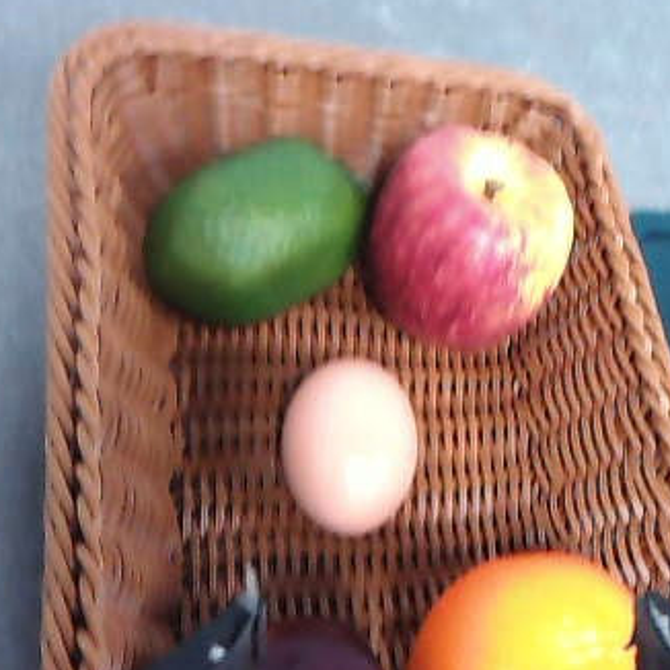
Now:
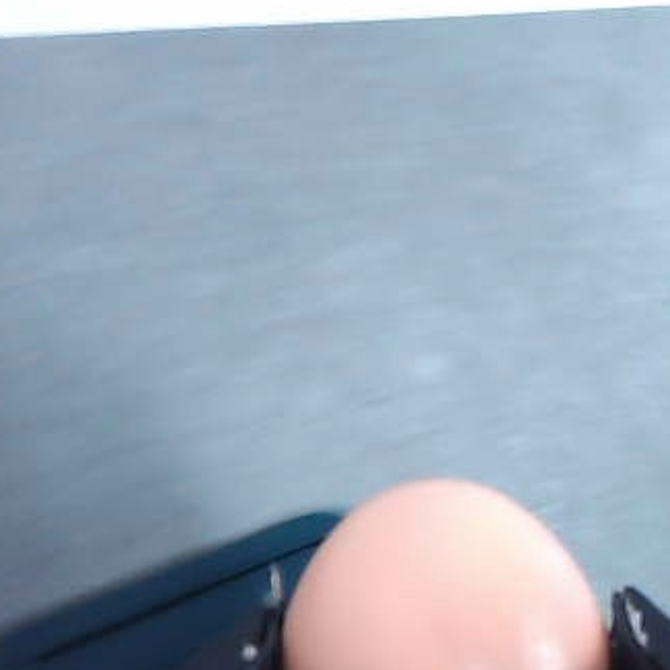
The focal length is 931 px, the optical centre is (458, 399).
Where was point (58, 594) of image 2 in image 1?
[663, 205]
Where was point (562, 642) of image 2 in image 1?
moved
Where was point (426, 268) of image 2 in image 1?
out of view
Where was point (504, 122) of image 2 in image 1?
out of view
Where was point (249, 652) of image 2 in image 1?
on the gripper
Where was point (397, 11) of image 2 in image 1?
out of view
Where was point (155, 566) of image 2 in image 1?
out of view
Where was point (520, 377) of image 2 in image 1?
out of view
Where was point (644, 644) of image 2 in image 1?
on the gripper
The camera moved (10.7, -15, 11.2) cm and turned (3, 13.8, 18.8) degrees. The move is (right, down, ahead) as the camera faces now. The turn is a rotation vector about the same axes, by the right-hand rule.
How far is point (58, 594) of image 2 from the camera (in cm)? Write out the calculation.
Match in image 1: (663, 205)
Lens distortion: small
Corrected for the turn = (663, 205) rotated by (-3, -13.8, -18.8) degrees = (375, 239)
Shift in y = 239 − 594 = -355 px
Pixels from centre = 239 − 399 = -160 px
Depth = (focal length × move down − pixels from centre × move ahead) / shift = (931 × (-15) − (-160) × 11.2) / (-355) = (-13965 − (-1792)) / (-355) = -12173 / (-355) = 34.3 cm
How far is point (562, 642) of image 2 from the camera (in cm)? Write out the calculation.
Match in image 1: it moved, so can't triangulate
Estimated depth ≈ 10.8 cm
